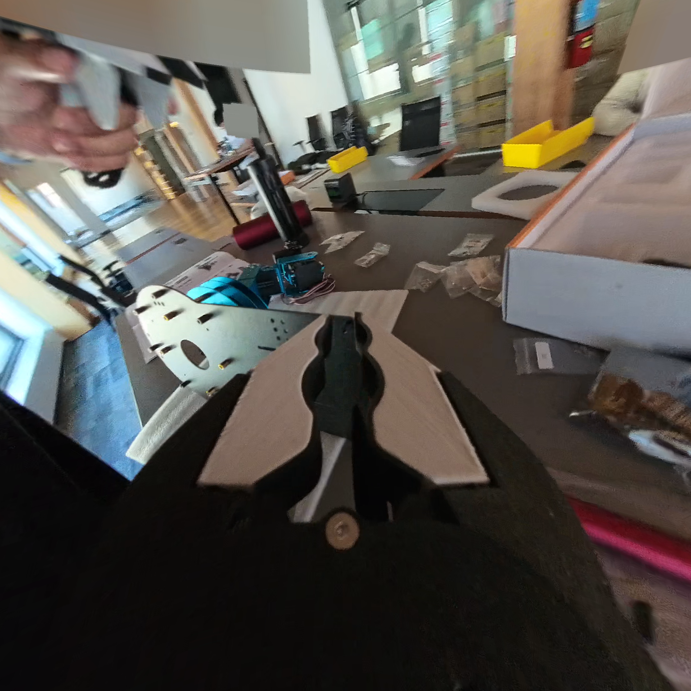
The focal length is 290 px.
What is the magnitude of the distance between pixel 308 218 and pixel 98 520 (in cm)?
67.9

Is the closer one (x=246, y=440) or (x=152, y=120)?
(x=246, y=440)

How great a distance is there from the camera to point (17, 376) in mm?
2907

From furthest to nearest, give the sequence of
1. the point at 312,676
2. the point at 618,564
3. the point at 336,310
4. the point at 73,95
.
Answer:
the point at 336,310 > the point at 73,95 > the point at 618,564 > the point at 312,676

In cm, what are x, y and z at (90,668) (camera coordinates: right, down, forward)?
(-3.3, 4.2, 3.8)

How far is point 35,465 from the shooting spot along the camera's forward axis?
0.214m

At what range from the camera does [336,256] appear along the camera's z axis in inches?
21.89

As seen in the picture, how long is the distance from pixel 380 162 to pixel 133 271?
8.357ft

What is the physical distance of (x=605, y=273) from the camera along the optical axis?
206 millimetres

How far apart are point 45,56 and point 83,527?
1.114 feet

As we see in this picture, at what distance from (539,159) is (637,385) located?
1.548 meters

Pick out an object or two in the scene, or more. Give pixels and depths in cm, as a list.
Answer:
- foam sheet (366, 303): 41.2 cm
- table (448, 336): 31.9 cm
- blue motor assembly (284, 278): 46.6 cm
- plate (209, 336): 27.5 cm
- orange-sided box (583, 284): 22.2 cm

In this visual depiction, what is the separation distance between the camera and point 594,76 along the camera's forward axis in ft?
9.024

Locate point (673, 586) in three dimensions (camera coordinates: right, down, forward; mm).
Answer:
(166, 121, 146)

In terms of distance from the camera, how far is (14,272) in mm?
3392

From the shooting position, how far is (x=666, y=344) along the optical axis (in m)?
0.208

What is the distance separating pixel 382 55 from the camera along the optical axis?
406.4cm

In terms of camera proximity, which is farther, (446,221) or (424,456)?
(446,221)
